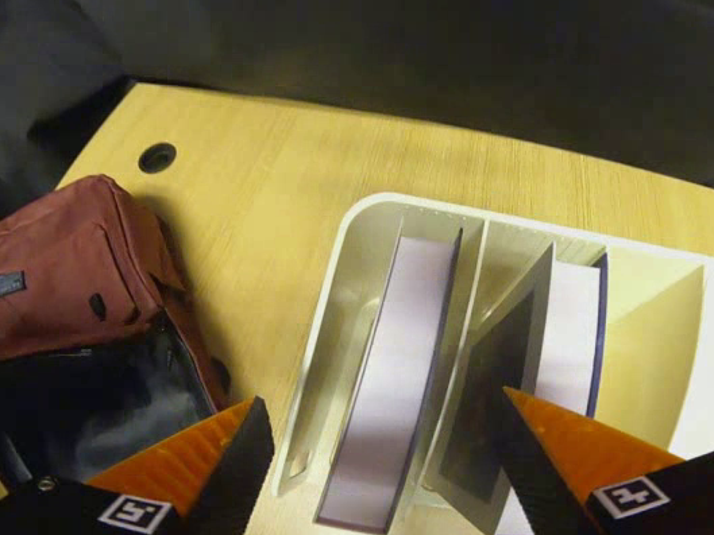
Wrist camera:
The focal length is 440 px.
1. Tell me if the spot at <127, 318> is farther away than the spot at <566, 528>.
Yes
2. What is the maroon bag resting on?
The maroon bag is resting on the wooden table.
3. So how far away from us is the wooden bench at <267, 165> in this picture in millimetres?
443 millimetres
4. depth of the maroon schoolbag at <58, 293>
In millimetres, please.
276 millimetres
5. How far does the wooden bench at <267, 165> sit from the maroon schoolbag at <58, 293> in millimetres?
256 millimetres
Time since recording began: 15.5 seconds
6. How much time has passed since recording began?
15.5 seconds have passed since recording began.
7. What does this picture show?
A gripper with two orange-padded fingers reaches over a wooden table holding a maroon and black bag and a cream-coloured divided holder with books or similar flat items standing in it.
